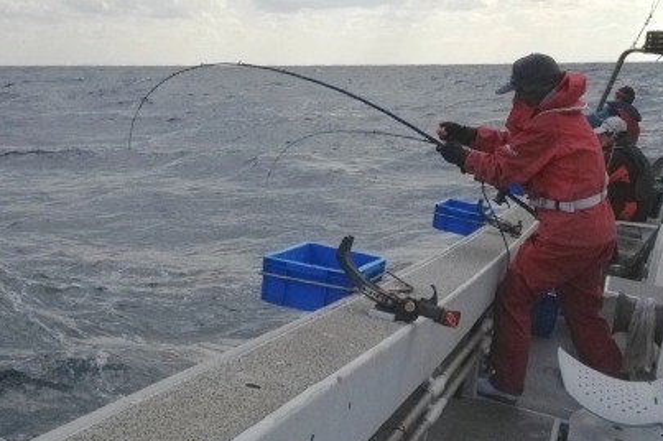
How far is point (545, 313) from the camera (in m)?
5.719
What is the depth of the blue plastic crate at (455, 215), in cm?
626.6
